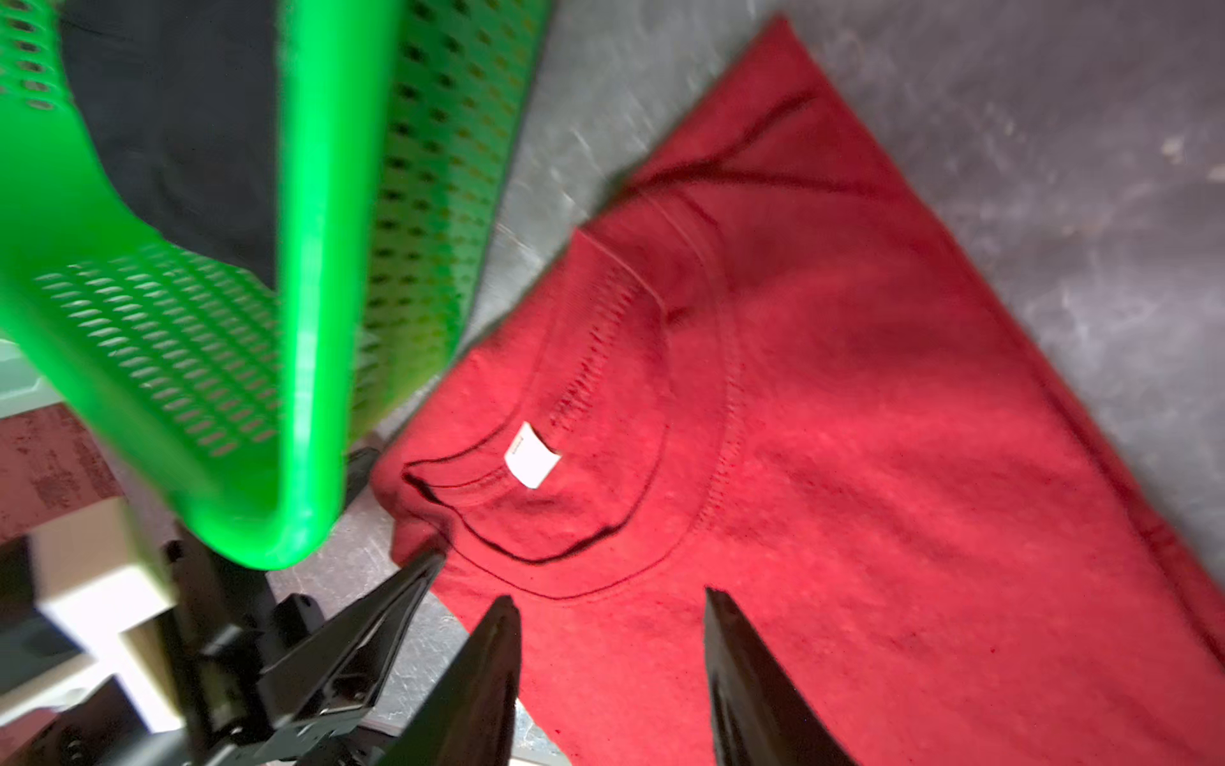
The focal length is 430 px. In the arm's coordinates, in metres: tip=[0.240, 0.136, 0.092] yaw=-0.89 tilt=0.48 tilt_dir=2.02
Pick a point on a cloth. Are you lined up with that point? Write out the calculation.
Cloth: at (814, 429)
Going straight down, the gripper lands at: (698, 461)
Gap right in the picture ~ 0.035 m
Gap up in the picture ~ 0.019 m
Picture right, in the arm's axes = (cos(yaw), sin(yaw)) = (cos(-0.89), sin(-0.89)) = (0.629, -0.777)
Picture up, in the arm's axes = (-sin(yaw), cos(yaw)) = (0.777, 0.629)
Move = gap right * picture right + gap up * picture up = 0.035 * (0.629, -0.777) + 0.019 * (0.777, 0.629) = (0.037, -0.015) m
New position = tip + move = (0.240, 0.136) + (0.037, -0.015) = (0.277, 0.121) m
Distance to move = sqrt(0.037**2 + (-0.015)**2) = 0.040 m
Lined up (within 0.02 m)? 0.040 >= 0.02, so no
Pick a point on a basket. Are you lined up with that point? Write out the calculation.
Basket: at (231, 384)
Going straight down, the gripper lands at: (698, 461)
Gap right in the picture ~ -0.188 m
Gap up in the picture ~ 0.012 m
Picture right, in the arm's axes = (cos(yaw), sin(yaw)) = (cos(-0.89), sin(-0.89)) = (0.629, -0.777)
Picture up, in the arm's axes = (-sin(yaw), cos(yaw)) = (0.777, 0.629)
Move = gap right * picture right + gap up * picture up = -0.188 * (0.629, -0.777) + 0.012 * (0.777, 0.629) = (-0.109, 0.154) m
New position = tip + move = (0.240, 0.136) + (-0.109, 0.154) = (0.131, 0.290) m
Distance to move = sqrt((-0.109)**2 + 0.154**2) = 0.189 m
Lined up (within 0.02 m)? 0.189 >= 0.02, so no
